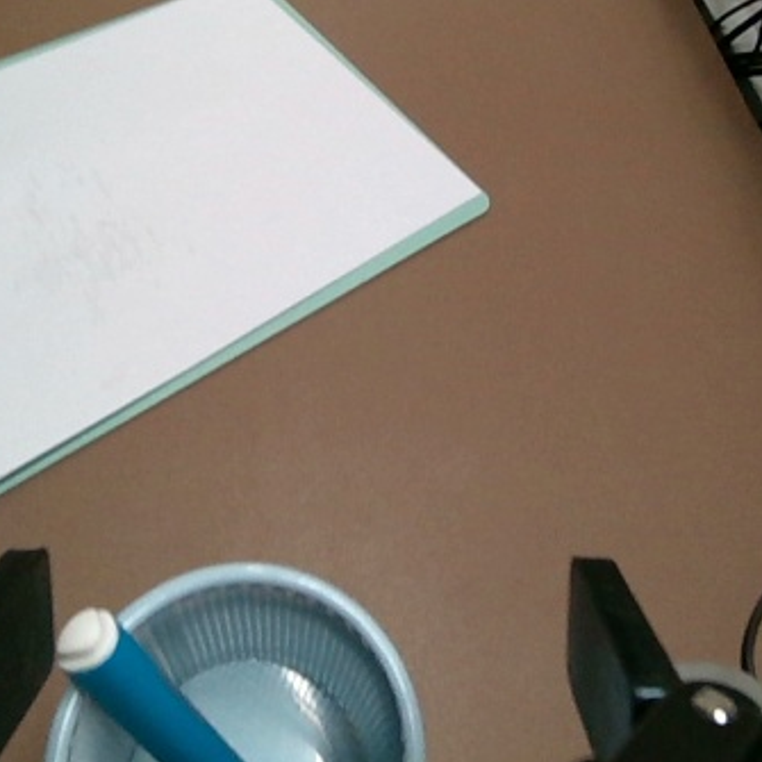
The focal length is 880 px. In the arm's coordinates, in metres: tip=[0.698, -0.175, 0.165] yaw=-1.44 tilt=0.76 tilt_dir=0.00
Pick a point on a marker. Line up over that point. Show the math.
Marker: pixel (158, 708)
Where the gripper would land: (290, 715)
Offset right in the image ≈ -0.035 m
Offset up in the image ≈ -0.011 m
Image right, in the arm's axes = (cos(yaw), sin(yaw)) = (cos(-1.44), sin(-1.44)) = (0.130, -0.991)
Image up, in the arm's axes = (-sin(yaw), cos(yaw)) = (0.991, 0.130)
Move = offset right × image right + offset up × image up = -0.035 × (0.130, -0.991) + (-0.011) × (0.991, 0.130) = (-0.015, 0.033) m
Goal = tip + move = (0.698, -0.175) + (-0.015, 0.033) = (0.683, -0.142) m
Length of the move = √((-0.015)² + 0.033²) = 0.036 m
Lined up before the move (within 0.02 m)? 0.036 ≥ 0.02, so no
